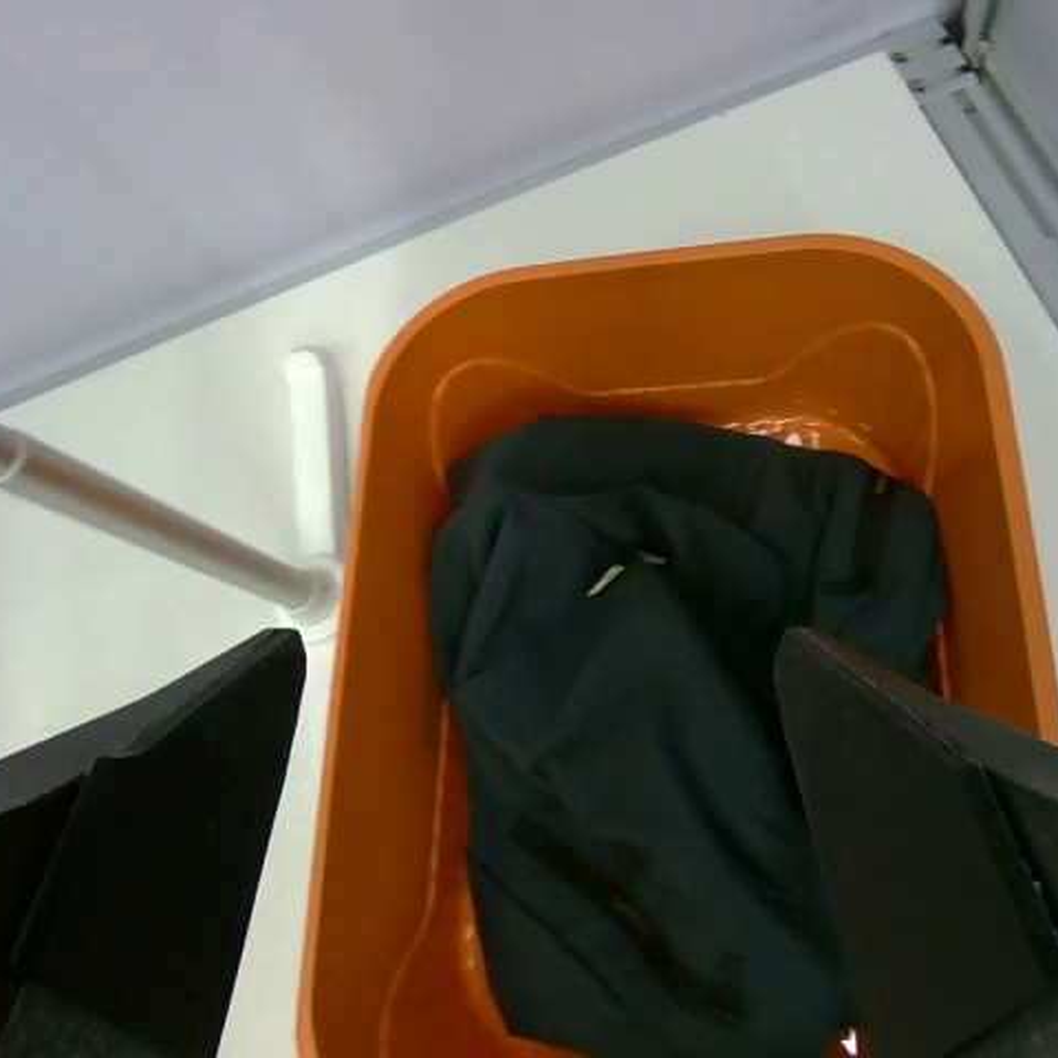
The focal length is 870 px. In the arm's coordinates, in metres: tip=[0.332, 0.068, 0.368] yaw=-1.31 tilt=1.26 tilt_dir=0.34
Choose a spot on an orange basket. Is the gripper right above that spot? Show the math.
Orange basket: pixel (715, 287)
Spot straight below the gripper: (692, 785)
Offset right in the picture ≈ 0.031 m
Offset up in the picture ≈ 0.220 m
Picture right, in the arm's axes = (cos(yaw), sin(yaw)) = (cos(-1.31), sin(-1.31)) = (0.258, -0.966)
Picture up, in the arm's axes = (-sin(yaw), cos(yaw)) = (0.966, 0.258)
Move = offset right × picture right + offset up × picture up = 0.031 × (0.258, -0.966) + 0.220 × (0.966, 0.258) = (0.221, 0.027) m
Goal = tip + move = (0.332, 0.068) + (0.221, 0.027) = (0.553, 0.095) m
Distance to move = √(0.221² + 0.027²) = 0.223 m
Lined up (within 0.02 m)? 0.223 ≥ 0.02, so no
